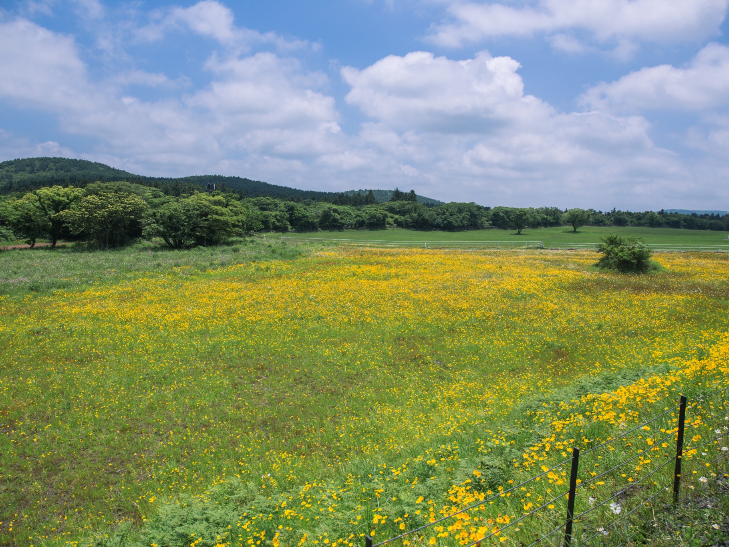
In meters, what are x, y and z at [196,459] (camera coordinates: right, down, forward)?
(-4.42, 4.89, 9.56)

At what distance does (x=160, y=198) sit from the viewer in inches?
2732

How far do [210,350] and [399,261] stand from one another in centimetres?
2863

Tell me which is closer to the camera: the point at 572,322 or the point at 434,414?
the point at 434,414

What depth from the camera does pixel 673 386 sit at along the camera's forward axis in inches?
369

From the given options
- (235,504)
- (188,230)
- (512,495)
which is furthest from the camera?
(188,230)

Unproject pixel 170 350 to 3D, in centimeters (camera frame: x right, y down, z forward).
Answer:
(-846, 336, 1591)

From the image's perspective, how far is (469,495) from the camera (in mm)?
5780

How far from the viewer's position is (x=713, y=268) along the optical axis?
1352 inches

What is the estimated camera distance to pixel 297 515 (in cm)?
640

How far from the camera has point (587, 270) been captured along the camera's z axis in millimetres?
35018

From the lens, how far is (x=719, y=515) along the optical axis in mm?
4330

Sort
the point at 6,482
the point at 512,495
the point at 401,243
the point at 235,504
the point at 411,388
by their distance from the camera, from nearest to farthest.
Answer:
the point at 512,495 < the point at 235,504 < the point at 6,482 < the point at 411,388 < the point at 401,243

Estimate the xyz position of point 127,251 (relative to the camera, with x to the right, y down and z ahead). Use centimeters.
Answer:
(-3192, -299, 4924)

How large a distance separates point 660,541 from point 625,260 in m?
35.7

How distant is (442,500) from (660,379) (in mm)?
7608

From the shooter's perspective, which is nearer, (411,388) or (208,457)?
(208,457)

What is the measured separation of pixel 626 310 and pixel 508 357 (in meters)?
10.8

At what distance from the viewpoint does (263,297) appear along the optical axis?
24700 mm

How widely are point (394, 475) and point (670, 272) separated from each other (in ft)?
121

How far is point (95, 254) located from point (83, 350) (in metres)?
37.1

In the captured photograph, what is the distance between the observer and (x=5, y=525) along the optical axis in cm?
766
